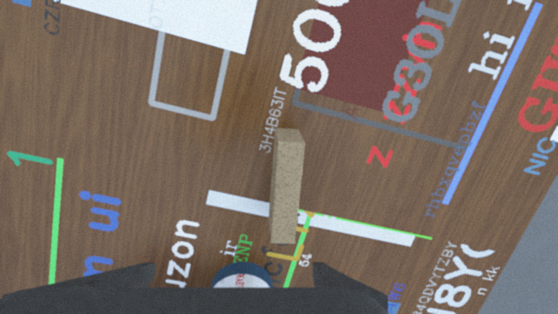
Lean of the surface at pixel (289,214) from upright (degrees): 90
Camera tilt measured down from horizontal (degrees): 71
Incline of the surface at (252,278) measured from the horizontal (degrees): 89
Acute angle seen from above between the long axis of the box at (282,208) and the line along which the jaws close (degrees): 85
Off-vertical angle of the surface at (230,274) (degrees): 1
